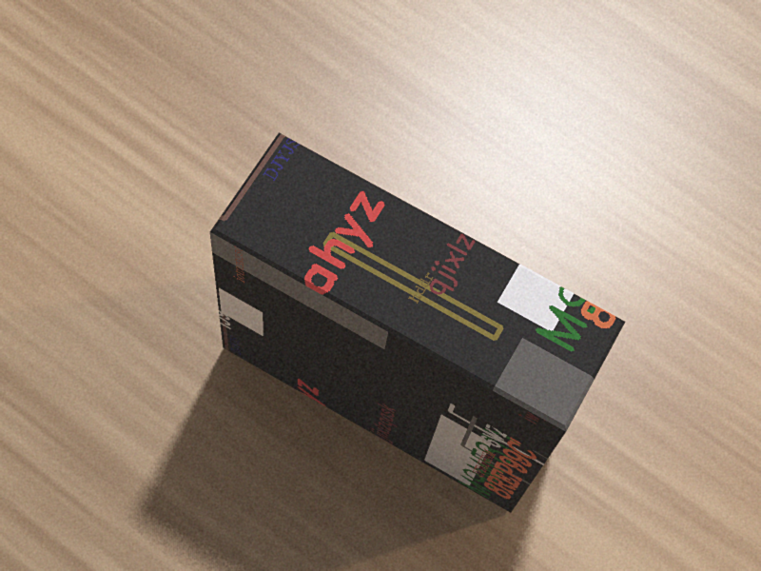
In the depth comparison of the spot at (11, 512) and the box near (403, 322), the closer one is the box near (403, 322).
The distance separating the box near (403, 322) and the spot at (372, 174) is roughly 99 mm.
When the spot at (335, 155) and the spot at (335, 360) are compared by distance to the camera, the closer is the spot at (335, 360).
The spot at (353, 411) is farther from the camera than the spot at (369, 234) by 51 mm.
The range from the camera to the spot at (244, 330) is 324 mm.
